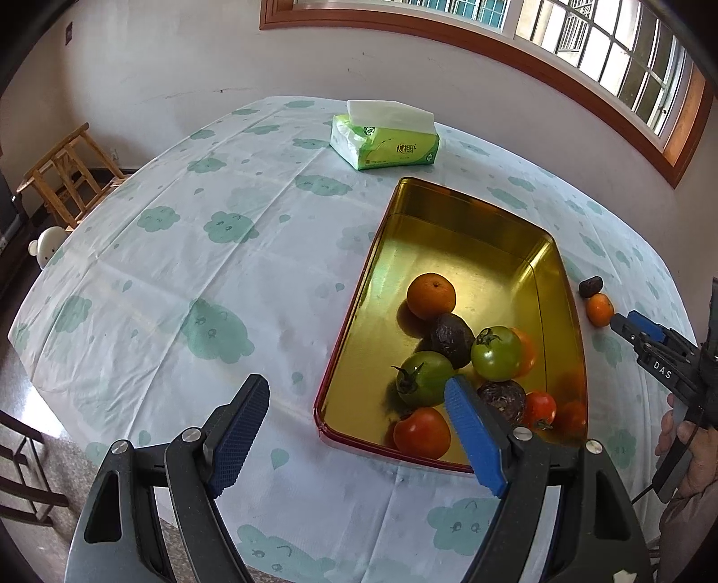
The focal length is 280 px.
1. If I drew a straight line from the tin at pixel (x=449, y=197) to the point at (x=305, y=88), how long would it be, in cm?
79.8 cm
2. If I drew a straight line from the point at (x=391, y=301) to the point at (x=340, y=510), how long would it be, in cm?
15.8 cm
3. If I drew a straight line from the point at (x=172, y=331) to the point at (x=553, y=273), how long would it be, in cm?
34.4 cm
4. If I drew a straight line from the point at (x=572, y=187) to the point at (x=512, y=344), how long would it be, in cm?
63.1 cm
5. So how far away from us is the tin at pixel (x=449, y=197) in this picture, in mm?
248 mm
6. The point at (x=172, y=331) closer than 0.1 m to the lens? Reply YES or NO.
NO
